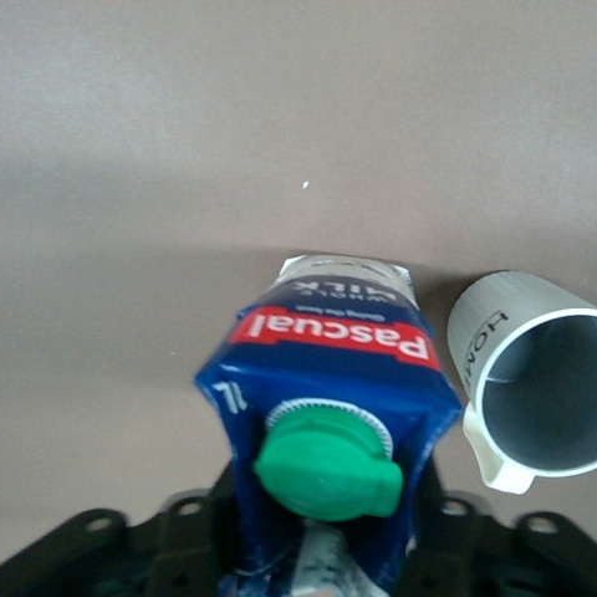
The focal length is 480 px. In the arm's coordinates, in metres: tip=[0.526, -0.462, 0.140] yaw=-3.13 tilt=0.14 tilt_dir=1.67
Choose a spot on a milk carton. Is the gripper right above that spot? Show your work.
Milk carton: at (332, 374)
Going straight down, the gripper lands at: (334, 486)
Error right in the image ≈ 0.004 m
Error up in the image ≈ 0.054 m
Image right, in the arm's axes = (cos(yaw), sin(yaw)) = (cos(-3.13), sin(-3.13)) = (-1.000, -0.012)
Image up, in the arm's axes = (-sin(yaw), cos(yaw)) = (0.012, -1.000)
Move = error right × image right + error up × image up = 0.004 × (-1.000, -0.012) + 0.054 × (0.012, -1.000) = (-0.003, -0.054) m
New position = tip + move = (0.526, -0.462) + (-0.003, -0.054) = (0.523, -0.516) m
Length of the move = √((-0.003)² + (-0.054)²) = 0.054 m
Lined up (within 0.02 m)? 0.054 ≥ 0.02, so no
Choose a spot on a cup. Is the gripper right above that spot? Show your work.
Cup: at (547, 374)
Going straight down, the gripper lands at: (334, 486)
Error right in the image ≈ 0.122 m
Error up in the image ≈ -0.012 m (measured in the arm's xy plane; from this camera angle, the point appears above the landing spot)
Image right, in the arm's axes = (cos(yaw), sin(yaw)) = (cos(-3.13), sin(-3.13)) = (-1.000, -0.012)
Image up, in the arm's axes = (-sin(yaw), cos(yaw)) = (0.012, -1.000)
Move = error right × image right + error up × image up = 0.122 × (-1.000, -0.012) + (-0.012) × (0.012, -1.000) = (-0.122, 0.011) m
New position = tip + move = (0.526, -0.462) + (-0.122, 0.011) = (0.404, -0.451) m
Length of the move = √((-0.122)² + 0.011²) = 0.122 m
Lined up (within 0.02 m)? 0.122 ≥ 0.02, so no
